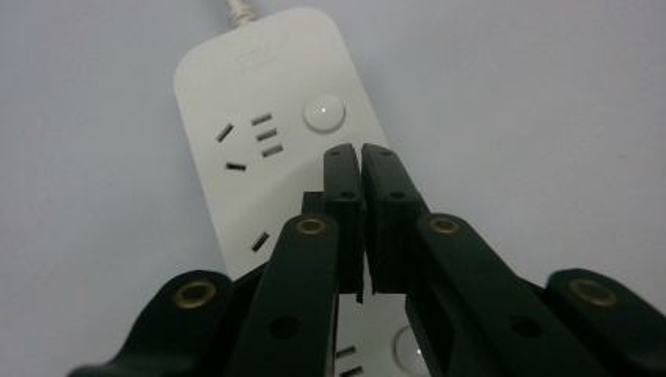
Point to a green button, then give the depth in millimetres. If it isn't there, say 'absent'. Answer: absent
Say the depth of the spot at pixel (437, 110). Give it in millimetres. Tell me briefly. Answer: Estimated at 155 mm.
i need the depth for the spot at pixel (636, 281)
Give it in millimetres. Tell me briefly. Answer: Depth: 133 mm.
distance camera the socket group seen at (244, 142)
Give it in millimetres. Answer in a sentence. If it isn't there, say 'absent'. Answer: Its depth is about 128 mm.
